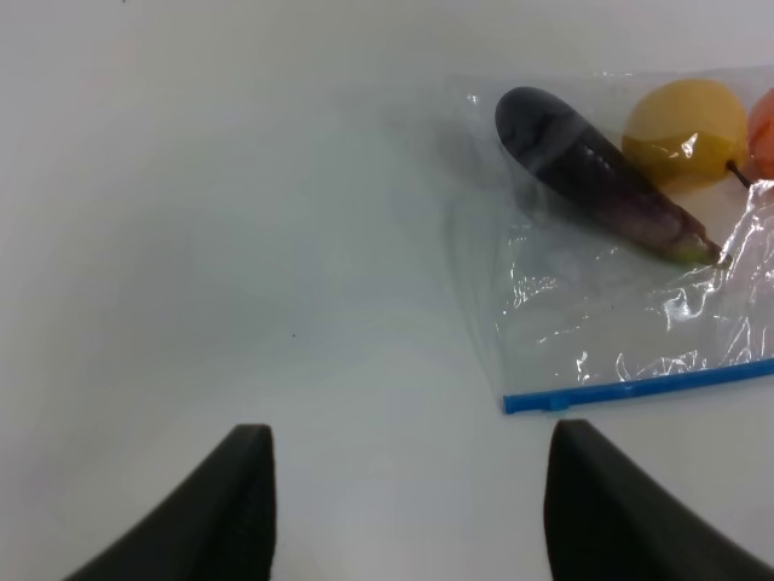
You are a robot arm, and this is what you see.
**Question:** Determine the left-right offset of the blue zip strip from the fingertips. I need it in meters. Just the number. Use signs: + is left.
**Answer:** -0.075

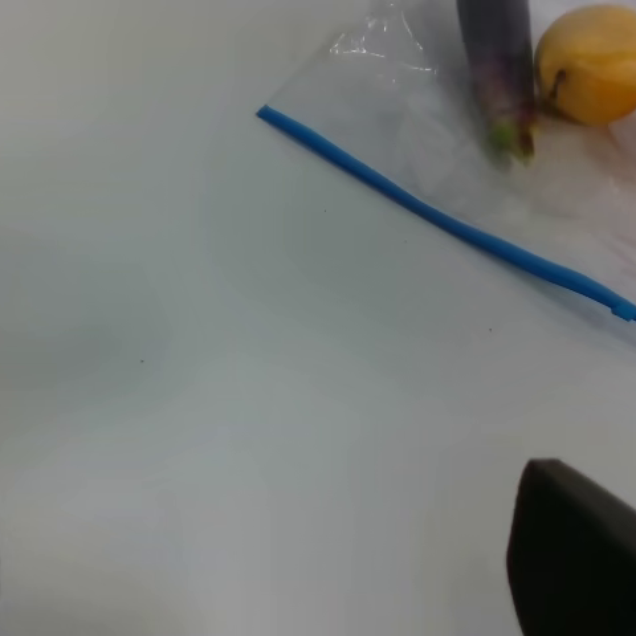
**Question:** Determine the left-right offset of the blue zip strip from the fingertips. I need it in meters. Just the number. Positive means left.
**Answer:** -0.148

